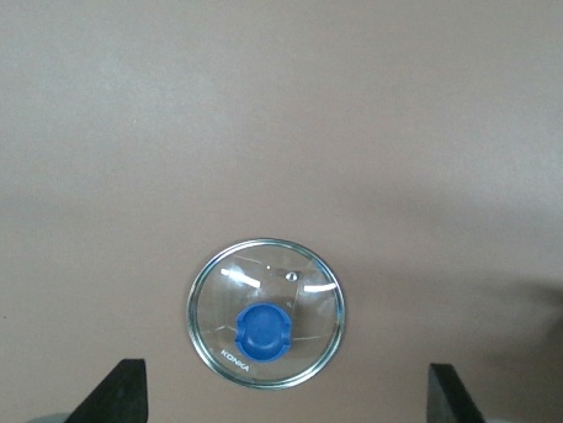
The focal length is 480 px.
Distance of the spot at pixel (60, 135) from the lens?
51.2 cm
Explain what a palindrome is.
A palindrome is a word or phrase that reads the same forwards and backwards, such as "level".
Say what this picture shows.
A round glass lid with a metal rim and a blue knob lies on a plain beige-brown surface, with two dark gripper fingers at the bottom edge.
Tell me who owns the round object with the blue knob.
The photo can't tell me who owns it.
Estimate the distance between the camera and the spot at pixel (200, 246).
52.3 cm
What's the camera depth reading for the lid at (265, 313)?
48.2 cm
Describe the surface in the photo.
It is a plain, smooth, beige-brown surface with a slight sheen.
